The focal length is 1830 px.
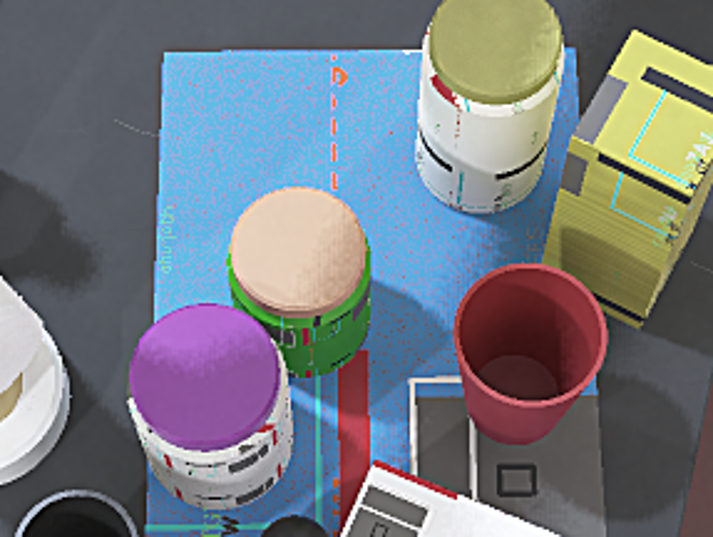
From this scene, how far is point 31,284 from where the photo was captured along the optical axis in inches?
43.19

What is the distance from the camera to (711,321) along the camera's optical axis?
3.567 ft

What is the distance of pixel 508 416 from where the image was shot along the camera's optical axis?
985mm

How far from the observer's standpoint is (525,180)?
1.086m

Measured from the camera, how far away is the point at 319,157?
1129 millimetres

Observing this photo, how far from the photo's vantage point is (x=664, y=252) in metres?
0.981

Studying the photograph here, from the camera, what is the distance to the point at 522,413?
3.191 ft

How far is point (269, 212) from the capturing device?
99.9cm

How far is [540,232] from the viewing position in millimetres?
1110

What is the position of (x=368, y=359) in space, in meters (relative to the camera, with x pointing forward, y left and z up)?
(1.078, -0.007, -0.053)
